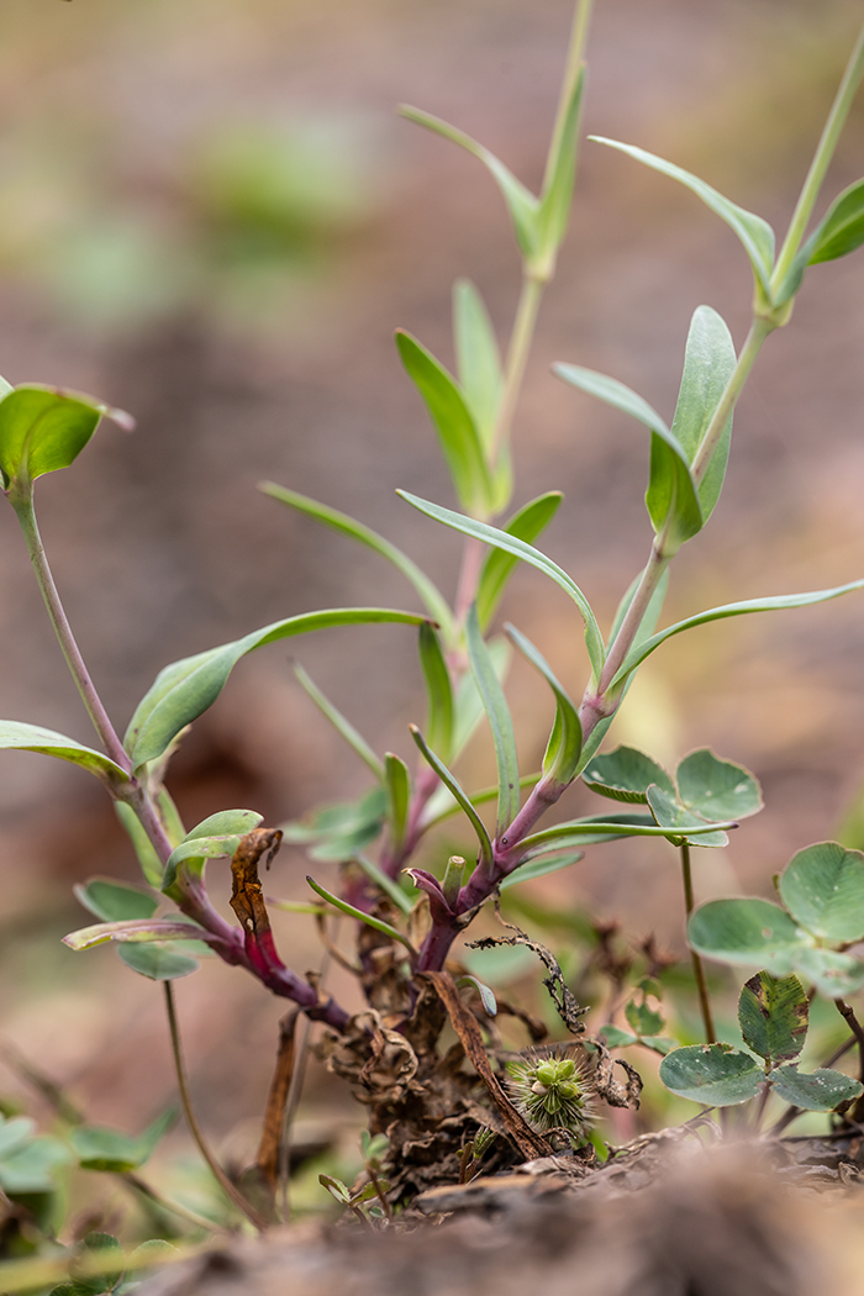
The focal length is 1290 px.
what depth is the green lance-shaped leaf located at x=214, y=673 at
About 4.3 inches from the camera.
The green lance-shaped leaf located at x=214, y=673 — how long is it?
Looks like 1.0 inches.
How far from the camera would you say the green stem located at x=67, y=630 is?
Maybe 4.1 inches.
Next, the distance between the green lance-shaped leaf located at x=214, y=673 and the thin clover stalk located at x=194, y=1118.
That's roughly 1.8 inches.
